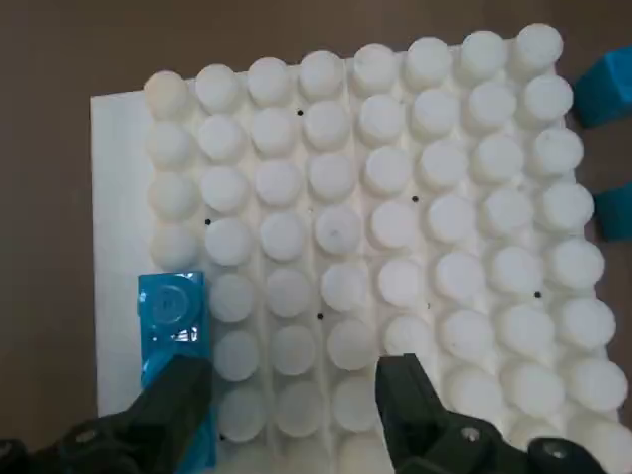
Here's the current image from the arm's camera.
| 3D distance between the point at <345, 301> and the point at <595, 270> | 13.4 cm |
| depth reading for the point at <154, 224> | 24.1 cm |
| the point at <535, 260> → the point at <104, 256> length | 25.7 cm |
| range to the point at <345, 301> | 21.2 cm |
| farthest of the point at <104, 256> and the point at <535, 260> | the point at <104, 256> |
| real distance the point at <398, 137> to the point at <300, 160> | 5.9 cm |
